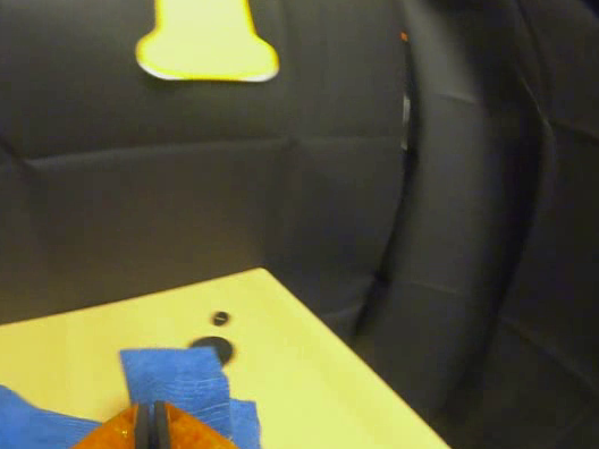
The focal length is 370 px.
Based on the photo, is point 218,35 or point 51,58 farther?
point 218,35

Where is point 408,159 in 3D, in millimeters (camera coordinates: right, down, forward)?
(212, -134, 646)

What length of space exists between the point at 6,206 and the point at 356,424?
0.430 meters

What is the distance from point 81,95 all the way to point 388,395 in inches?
17.77

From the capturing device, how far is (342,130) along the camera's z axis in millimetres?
523

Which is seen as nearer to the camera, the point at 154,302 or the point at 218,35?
the point at 218,35

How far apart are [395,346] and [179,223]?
0.543m

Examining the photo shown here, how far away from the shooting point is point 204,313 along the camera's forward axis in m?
0.429

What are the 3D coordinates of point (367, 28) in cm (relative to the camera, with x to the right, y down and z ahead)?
(14.8, -34.7, 50.4)

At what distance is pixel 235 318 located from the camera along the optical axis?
0.427 meters

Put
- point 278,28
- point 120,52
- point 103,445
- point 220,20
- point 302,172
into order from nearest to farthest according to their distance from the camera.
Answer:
point 103,445, point 120,52, point 220,20, point 278,28, point 302,172

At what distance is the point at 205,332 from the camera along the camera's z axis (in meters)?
0.392

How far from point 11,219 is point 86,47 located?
22.9cm

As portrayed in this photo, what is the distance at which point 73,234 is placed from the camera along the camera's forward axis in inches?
13.74

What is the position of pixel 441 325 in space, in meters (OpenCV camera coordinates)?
(0.300, 0.203, 0.659)

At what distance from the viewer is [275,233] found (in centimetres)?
52.6

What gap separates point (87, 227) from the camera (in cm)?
35.7

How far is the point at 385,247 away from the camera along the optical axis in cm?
70.6

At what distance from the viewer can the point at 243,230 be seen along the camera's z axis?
19.32 inches

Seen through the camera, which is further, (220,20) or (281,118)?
(281,118)

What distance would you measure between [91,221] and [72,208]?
0.031 meters

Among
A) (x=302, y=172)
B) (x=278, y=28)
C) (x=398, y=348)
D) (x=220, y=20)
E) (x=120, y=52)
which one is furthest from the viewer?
(x=398, y=348)

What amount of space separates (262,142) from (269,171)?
0.046 meters
